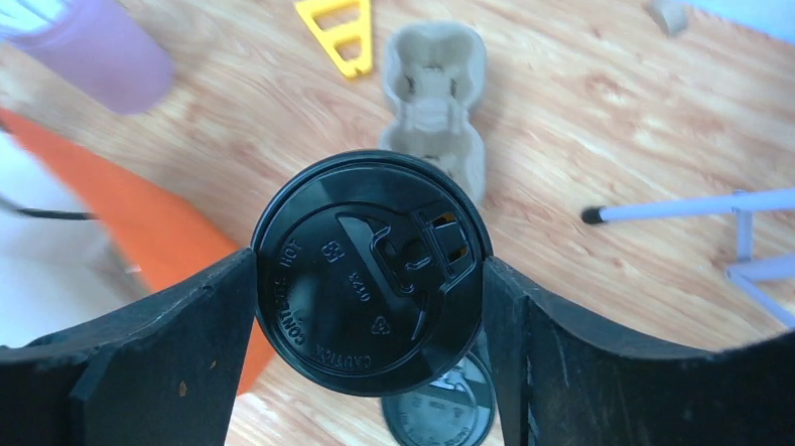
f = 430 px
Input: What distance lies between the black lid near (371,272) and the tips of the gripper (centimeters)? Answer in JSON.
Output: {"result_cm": 0.7}
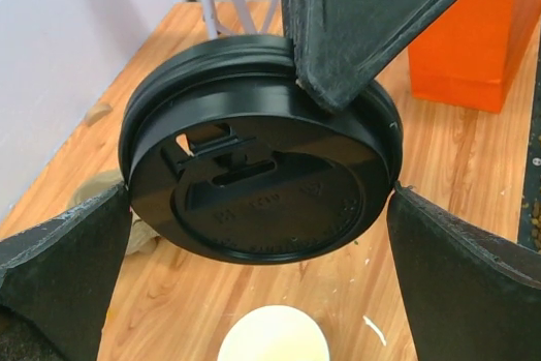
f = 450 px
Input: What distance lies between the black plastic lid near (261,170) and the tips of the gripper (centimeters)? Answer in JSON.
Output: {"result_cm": 2.0}
